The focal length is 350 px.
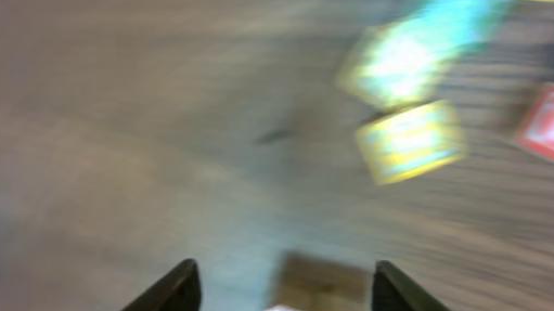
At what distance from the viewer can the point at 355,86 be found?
0.19 m

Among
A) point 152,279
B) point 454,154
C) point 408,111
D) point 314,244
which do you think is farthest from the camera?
point 152,279

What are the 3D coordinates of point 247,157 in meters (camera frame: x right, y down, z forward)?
(-0.017, 0.001, 0.204)

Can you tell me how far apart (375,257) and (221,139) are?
0.370 ft

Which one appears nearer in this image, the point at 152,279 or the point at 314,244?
the point at 314,244

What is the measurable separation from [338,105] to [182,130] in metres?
0.09

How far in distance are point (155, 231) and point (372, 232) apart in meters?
0.13

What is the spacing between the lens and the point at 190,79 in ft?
0.66

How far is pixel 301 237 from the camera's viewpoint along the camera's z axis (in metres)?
0.21

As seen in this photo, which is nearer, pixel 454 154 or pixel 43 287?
pixel 454 154

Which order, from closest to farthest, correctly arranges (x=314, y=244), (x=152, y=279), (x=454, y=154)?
(x=454, y=154), (x=314, y=244), (x=152, y=279)

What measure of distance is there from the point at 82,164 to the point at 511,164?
0.25 metres

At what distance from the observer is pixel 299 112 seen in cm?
19.4

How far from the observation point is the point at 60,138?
0.22m

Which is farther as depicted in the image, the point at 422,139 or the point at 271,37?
the point at 271,37

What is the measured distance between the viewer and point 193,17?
7.60 inches

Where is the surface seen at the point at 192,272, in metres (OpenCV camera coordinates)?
(-0.021, 0.029, 0.087)

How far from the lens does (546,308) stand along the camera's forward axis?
194mm

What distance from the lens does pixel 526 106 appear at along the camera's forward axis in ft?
0.57

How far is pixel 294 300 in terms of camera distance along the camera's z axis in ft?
0.67

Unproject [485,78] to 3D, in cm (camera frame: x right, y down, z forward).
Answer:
(10.6, -3.9, 17.5)

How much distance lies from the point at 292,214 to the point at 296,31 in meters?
0.10

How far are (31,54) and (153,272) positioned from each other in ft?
0.51
